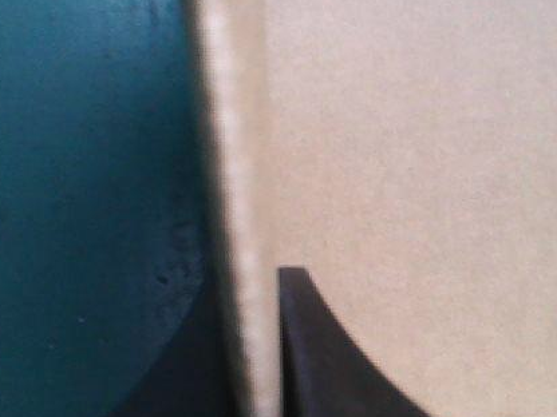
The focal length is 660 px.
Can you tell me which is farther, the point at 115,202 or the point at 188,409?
the point at 115,202

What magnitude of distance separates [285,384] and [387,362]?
0.134m

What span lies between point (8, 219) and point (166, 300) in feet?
0.198

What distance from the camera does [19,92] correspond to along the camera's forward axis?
0.213m

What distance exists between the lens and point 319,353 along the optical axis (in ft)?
0.291

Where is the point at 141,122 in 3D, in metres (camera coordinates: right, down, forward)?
(-0.047, -0.029, 0.221)

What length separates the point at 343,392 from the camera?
8.0 cm

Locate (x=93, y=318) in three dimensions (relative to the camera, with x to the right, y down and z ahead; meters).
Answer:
(-0.065, 0.038, 0.234)

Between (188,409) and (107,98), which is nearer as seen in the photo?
(188,409)

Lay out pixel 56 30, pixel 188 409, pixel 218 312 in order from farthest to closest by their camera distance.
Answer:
pixel 56 30 > pixel 218 312 > pixel 188 409

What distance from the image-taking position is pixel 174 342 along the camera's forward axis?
91mm

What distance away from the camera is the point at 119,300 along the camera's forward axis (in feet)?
0.767

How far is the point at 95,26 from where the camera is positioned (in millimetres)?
212

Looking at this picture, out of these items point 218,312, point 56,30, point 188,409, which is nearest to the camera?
point 188,409

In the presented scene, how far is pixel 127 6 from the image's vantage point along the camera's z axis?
0.695ft

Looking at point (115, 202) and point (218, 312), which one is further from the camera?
point (115, 202)

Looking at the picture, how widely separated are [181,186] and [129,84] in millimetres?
39

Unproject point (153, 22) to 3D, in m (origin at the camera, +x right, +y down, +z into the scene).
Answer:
(-0.042, -0.062, 0.214)

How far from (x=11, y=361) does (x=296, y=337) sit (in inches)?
6.79

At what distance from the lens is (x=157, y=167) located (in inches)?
8.88

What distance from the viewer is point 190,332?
0.311 ft
